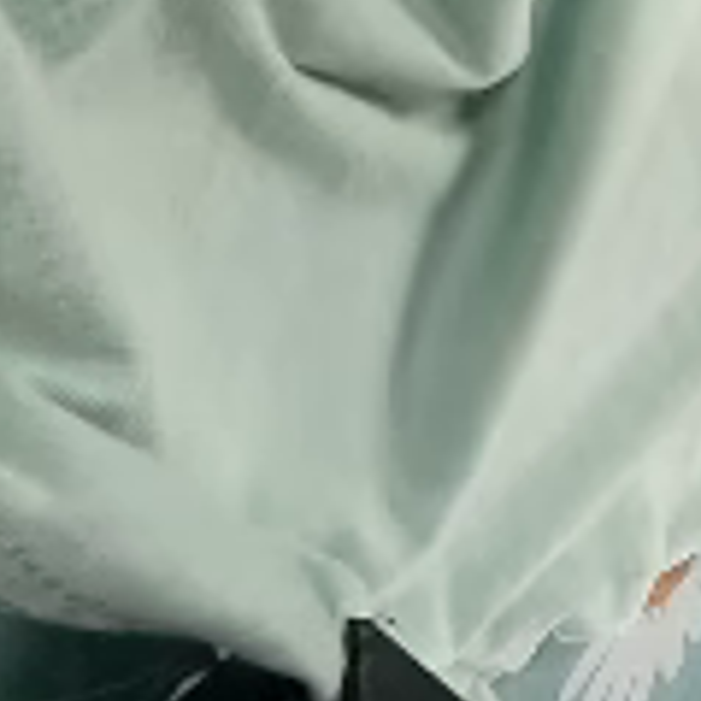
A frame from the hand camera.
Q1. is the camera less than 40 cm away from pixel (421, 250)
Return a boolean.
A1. true

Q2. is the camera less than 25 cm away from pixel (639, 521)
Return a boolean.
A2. false

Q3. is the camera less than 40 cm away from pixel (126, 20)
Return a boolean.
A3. true

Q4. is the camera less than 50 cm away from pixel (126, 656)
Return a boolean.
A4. true

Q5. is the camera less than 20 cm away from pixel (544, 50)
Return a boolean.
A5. false

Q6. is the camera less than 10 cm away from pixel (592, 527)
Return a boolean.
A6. false

